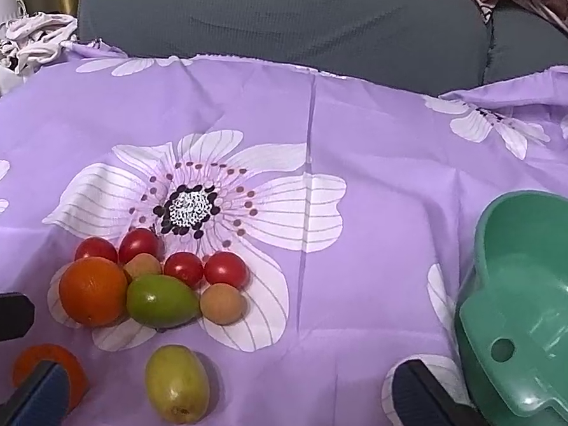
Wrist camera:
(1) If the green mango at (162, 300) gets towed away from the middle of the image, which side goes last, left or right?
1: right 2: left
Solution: 1
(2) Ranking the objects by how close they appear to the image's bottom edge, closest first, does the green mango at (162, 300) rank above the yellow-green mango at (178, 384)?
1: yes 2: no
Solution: 2
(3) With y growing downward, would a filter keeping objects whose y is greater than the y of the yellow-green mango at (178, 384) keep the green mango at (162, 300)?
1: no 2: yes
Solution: 1
